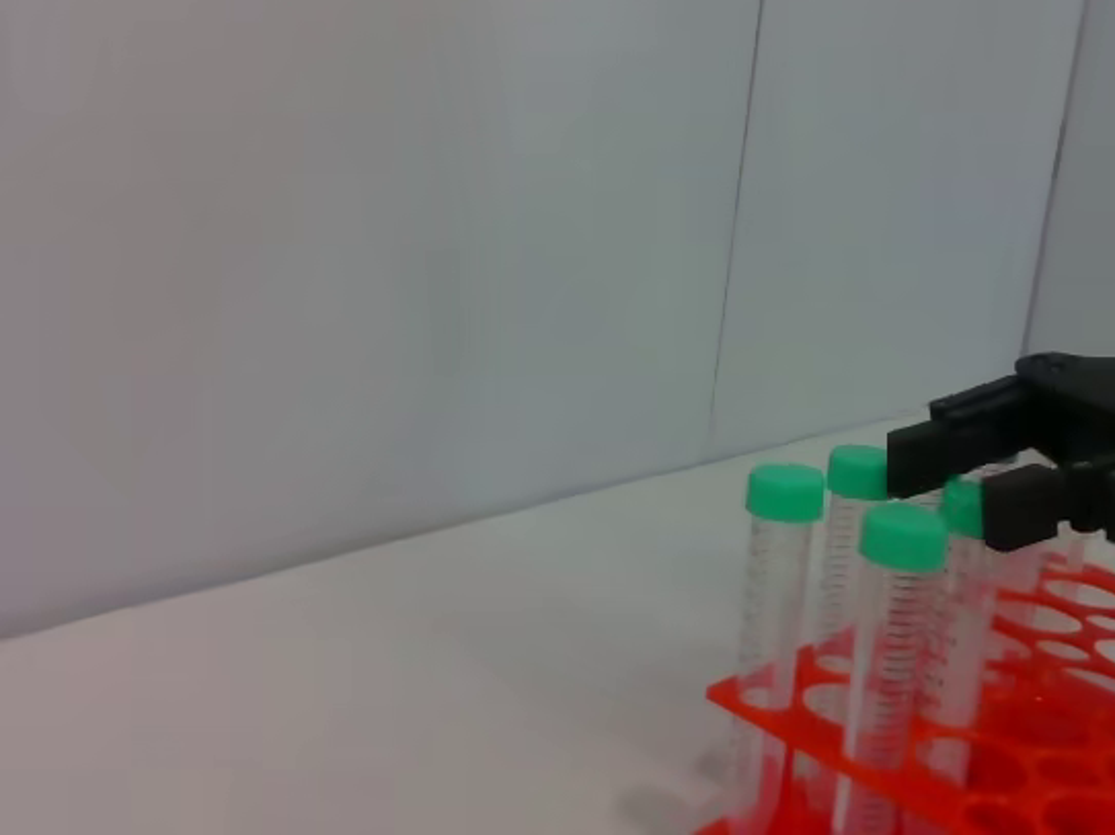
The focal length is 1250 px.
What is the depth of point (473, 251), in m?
0.56
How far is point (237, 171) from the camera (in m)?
0.47
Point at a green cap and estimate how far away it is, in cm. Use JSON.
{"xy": [787, 495], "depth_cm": 32.7}
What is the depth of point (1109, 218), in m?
0.94
